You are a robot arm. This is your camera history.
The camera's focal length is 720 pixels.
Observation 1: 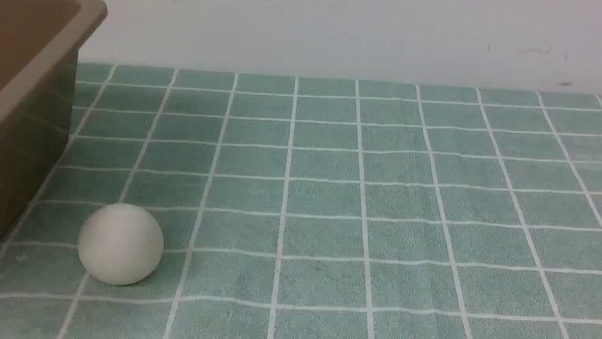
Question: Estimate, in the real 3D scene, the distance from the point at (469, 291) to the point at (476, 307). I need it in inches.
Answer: About 0.5 inches

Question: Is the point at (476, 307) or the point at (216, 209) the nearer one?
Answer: The point at (476, 307)

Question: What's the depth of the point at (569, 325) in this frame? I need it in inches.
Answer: About 13.7 inches

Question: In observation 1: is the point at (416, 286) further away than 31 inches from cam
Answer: No

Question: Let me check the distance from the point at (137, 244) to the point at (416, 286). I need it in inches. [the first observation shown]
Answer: About 5.6 inches

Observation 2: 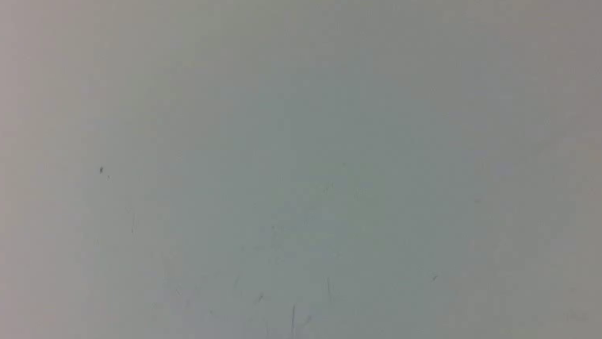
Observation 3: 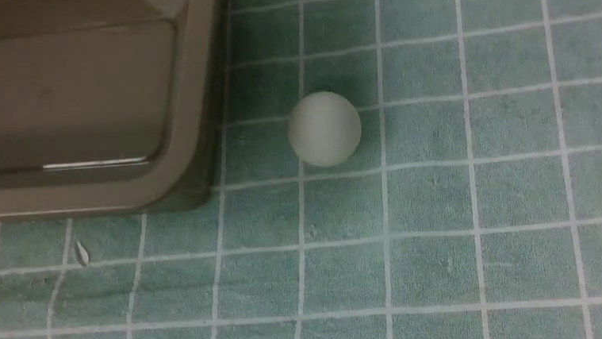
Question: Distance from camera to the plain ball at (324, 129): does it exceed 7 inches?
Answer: Yes

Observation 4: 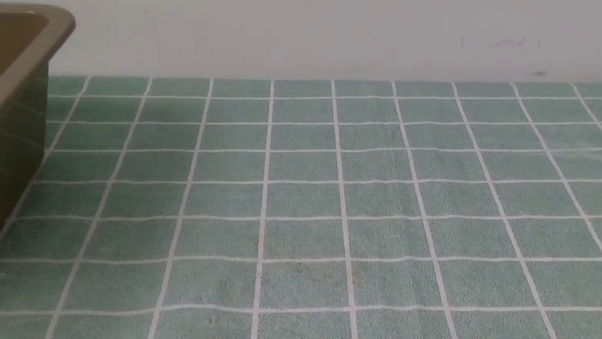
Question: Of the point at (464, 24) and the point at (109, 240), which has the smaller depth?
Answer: The point at (109, 240)

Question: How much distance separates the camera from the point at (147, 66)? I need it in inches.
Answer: About 23.5 inches

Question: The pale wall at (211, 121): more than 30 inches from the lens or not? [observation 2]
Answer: No

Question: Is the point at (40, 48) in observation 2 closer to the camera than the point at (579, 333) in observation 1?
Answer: No

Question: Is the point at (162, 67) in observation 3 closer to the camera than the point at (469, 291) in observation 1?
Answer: No

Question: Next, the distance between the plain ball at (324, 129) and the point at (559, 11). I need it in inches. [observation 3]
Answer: About 6.0 inches

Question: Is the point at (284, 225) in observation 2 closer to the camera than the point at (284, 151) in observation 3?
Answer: No

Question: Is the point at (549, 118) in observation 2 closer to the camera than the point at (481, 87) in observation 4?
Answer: Yes

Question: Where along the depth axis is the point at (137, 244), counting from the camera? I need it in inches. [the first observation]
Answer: About 13.8 inches

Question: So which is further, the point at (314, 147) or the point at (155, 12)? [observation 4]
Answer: The point at (155, 12)

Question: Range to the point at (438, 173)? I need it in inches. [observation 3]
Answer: About 15.3 inches

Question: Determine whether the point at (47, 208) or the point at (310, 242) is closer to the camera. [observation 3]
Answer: The point at (47, 208)

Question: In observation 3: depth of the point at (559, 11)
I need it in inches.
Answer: About 16.2 inches

